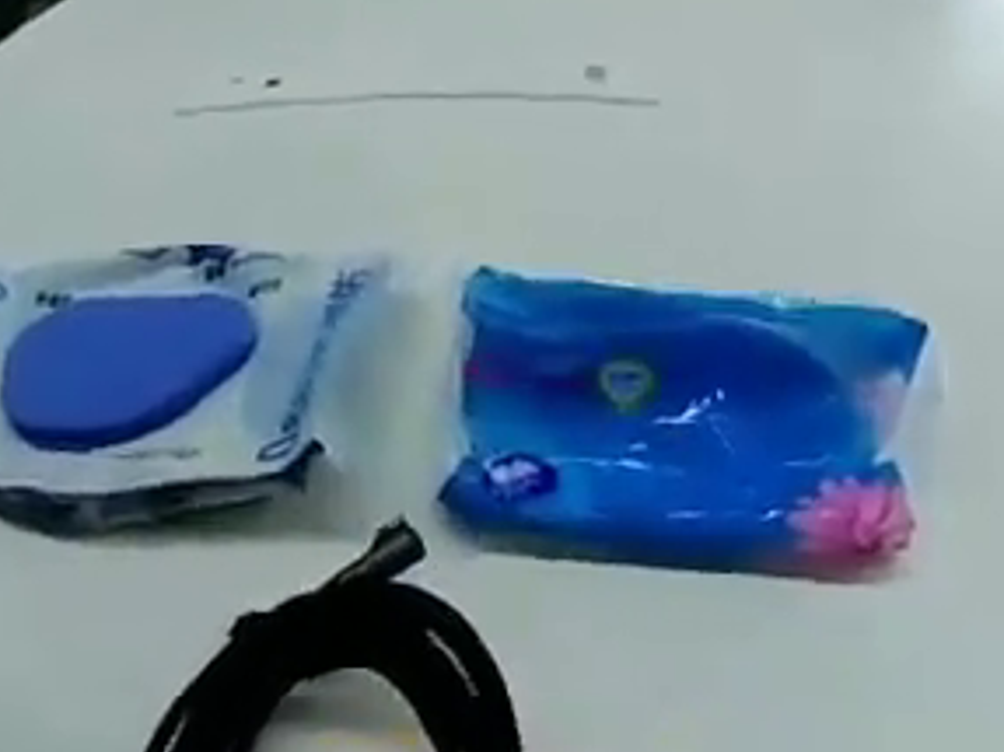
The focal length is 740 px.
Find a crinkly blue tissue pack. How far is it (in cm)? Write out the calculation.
Pixel: (690, 421)
Endpoints: (671, 564), (698, 293)
Size in the image = √((698 − 671)² + (564 − 293)²) = 272 px
Real size ≈ 7.4 cm
Depth = focal length × real size / size in the image = 740 × 7.4 / 272 = 20.1 cm
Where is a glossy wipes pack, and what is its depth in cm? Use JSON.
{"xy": [124, 386], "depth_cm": 22.7}
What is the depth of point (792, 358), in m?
0.19
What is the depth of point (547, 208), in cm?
29.4
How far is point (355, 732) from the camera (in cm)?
16.6
